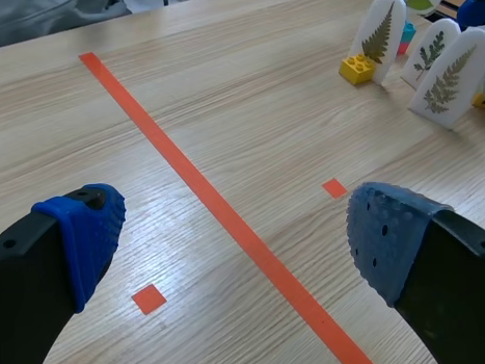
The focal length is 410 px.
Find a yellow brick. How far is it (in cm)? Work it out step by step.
Location: (358, 68)
Edge pixels: (340, 69), (374, 69)
Apparent size = 374 − 340 = 34 px
Real size ≈ 4.3 cm
Distance from the camera = focal length × real size / apparent size = 410 × 4.3 / 34 = 51.9 cm
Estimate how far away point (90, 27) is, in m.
0.567
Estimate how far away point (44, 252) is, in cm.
9.2
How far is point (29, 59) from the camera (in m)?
0.505
